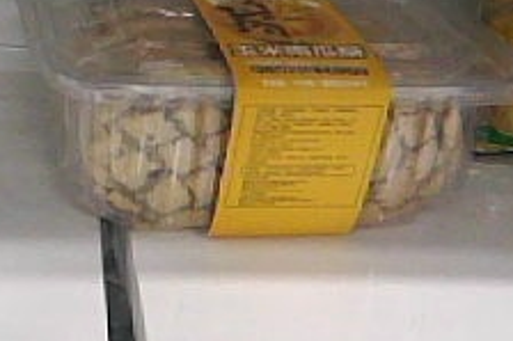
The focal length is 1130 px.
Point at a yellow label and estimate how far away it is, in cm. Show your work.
Pixel: (312, 90)
Opposite edges: (233, 110), (391, 94)
Apparent size = √((391 − 233)² + (110 − 94)²) = 159 px
Real size ≈ 7.4 cm
Depth = focal length × real size ÷ apparent size = 1130 × 7.4 ÷ 159 = 52.6 cm
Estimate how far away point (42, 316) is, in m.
0.48
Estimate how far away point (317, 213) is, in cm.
55.0
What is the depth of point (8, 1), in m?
0.71
